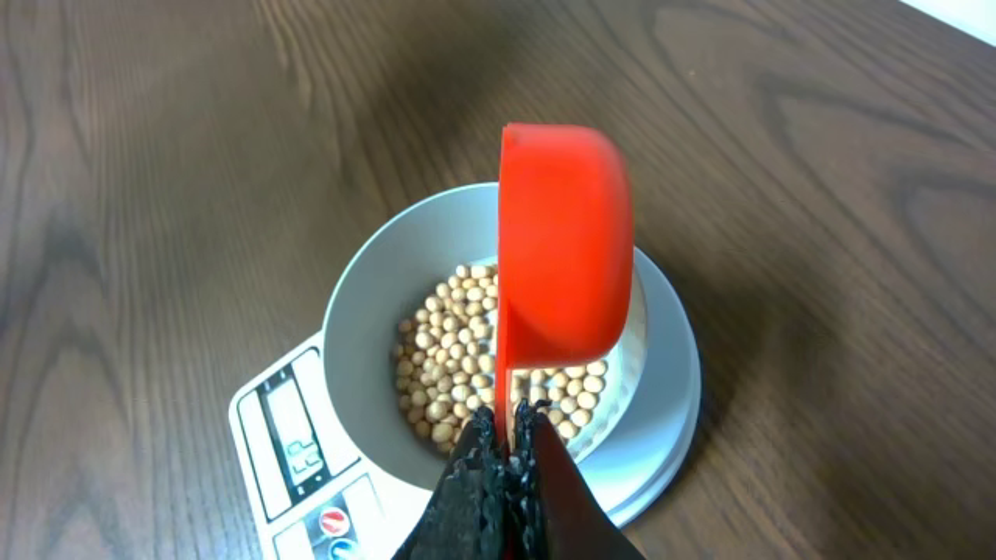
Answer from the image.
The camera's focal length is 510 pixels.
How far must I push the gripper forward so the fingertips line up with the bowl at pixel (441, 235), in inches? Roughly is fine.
5 in or so.
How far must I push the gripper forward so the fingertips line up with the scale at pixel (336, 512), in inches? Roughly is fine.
4 in or so.
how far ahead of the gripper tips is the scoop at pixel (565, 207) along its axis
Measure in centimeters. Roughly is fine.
Around 3 cm to go.
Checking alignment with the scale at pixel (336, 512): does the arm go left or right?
Left, I think.
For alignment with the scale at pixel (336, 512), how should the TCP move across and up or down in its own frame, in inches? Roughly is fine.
It's 3 in to the left and 5 in down in the gripper's frame.
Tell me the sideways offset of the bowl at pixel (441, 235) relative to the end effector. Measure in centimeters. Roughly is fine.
It's 2 cm to the left.
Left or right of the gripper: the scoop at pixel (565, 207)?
The answer is right.
